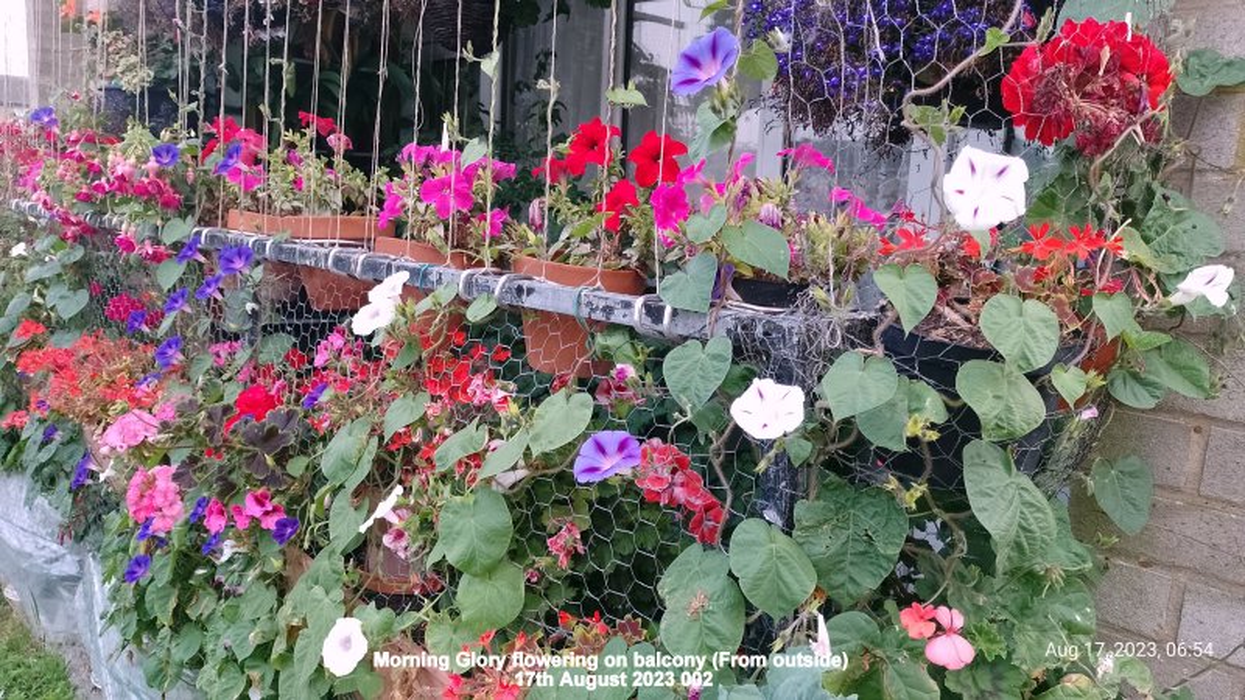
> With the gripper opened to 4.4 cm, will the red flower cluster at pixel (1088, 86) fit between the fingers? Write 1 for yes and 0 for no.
0
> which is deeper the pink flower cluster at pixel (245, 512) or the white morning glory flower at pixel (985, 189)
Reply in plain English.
The pink flower cluster is deeper.
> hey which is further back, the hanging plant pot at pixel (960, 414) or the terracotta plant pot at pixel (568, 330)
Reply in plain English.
The terracotta plant pot is farther.
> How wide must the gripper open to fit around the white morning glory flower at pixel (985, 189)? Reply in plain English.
6.4 cm
